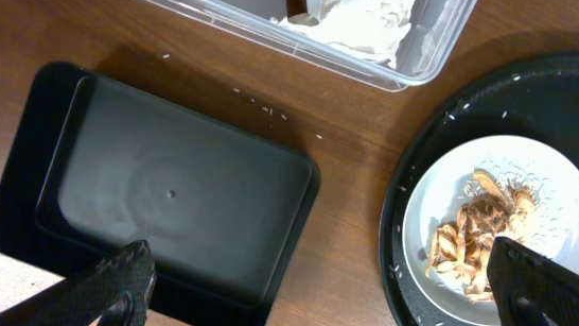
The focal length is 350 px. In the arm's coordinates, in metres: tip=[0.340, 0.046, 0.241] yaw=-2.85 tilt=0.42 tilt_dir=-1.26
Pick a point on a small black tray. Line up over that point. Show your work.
Small black tray: pixel (128, 170)
Spot straight below the gripper: (324, 160)
Gap right in the image ≈ -0.199 m
Gap up in the image ≈ -0.012 m
Image right, in the arm's axes = (cos(yaw), sin(yaw)) = (cos(-2.85), sin(-2.85)) = (-0.958, -0.287)
Image up, in the arm's axes = (-sin(yaw), cos(yaw)) = (0.287, -0.958)
Move = gap right · image right + gap up · image up = -0.199 · (-0.958, -0.287) + (-0.012) · (0.287, -0.958) = (0.187, 0.069) m
New position = tip + move = (0.340, 0.046) + (0.187, 0.069) = (0.527, 0.115) m
Distance to move = √(0.187² + 0.069²) = 0.199 m
Lined up to begin with (within 0.02 m)? 0.199 ≥ 0.02, so no
